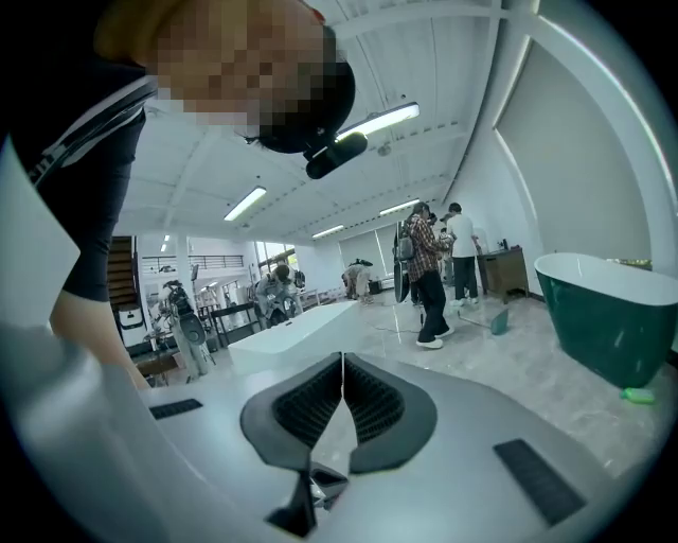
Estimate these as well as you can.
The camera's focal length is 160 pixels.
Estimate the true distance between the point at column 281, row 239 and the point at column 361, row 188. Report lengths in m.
2.676

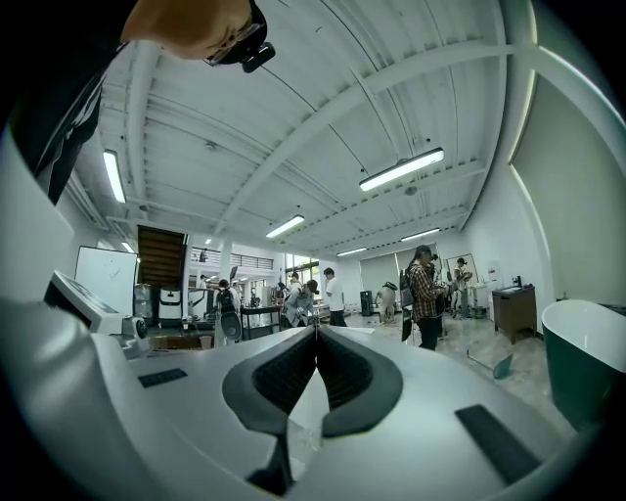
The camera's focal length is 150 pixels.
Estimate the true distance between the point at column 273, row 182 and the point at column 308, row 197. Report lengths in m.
0.725

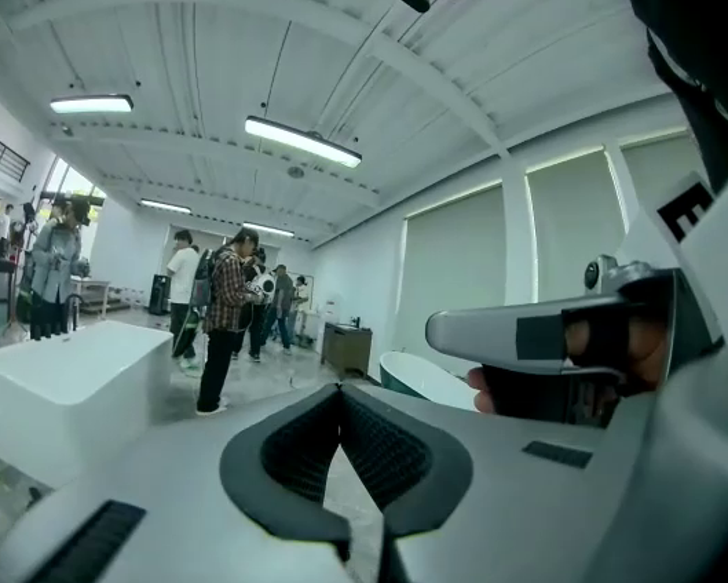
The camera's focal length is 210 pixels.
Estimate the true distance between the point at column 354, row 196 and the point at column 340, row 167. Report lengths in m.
0.511

